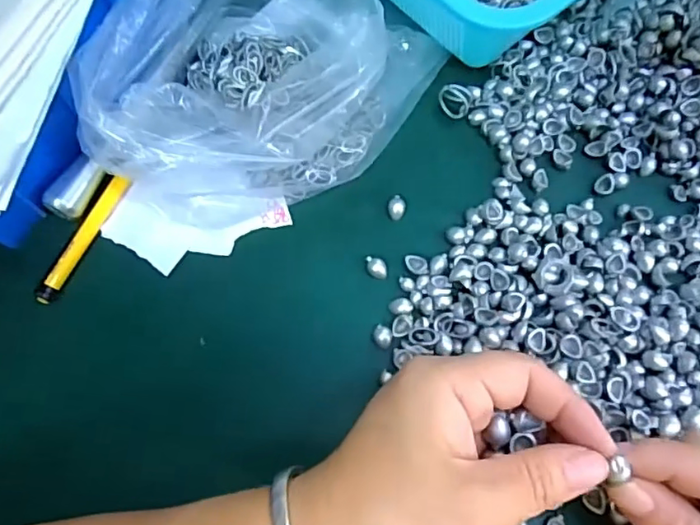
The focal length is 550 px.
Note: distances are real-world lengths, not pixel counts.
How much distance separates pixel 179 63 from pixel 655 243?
29.1 cm

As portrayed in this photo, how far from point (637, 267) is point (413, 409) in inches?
6.95

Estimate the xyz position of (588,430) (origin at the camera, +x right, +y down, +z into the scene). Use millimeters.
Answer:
(86, 61, 201)

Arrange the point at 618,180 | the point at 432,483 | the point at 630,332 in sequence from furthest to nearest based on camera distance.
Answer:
the point at 618,180, the point at 630,332, the point at 432,483

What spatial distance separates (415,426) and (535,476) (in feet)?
0.144

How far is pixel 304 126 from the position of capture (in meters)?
0.322

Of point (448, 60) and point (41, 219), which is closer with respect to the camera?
point (41, 219)

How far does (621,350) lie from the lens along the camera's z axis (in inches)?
11.15

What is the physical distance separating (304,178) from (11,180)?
0.489 ft

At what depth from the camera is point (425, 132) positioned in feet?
1.110

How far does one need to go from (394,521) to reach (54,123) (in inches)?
9.77

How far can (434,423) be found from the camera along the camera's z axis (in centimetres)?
19.3

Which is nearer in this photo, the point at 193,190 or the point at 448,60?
the point at 193,190

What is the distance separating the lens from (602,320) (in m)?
0.288

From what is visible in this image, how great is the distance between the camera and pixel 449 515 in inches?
7.12

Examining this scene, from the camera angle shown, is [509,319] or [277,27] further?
[277,27]

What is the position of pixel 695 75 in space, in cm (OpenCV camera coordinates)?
(19.9, -10.8, 31.9)

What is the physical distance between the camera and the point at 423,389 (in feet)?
0.651

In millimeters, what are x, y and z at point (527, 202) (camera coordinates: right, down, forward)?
(102, -34, 317)

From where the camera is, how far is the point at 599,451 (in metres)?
0.200

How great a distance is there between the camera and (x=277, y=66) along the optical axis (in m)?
0.313

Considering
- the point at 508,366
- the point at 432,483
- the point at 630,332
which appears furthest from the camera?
the point at 630,332

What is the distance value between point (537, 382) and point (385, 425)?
58mm
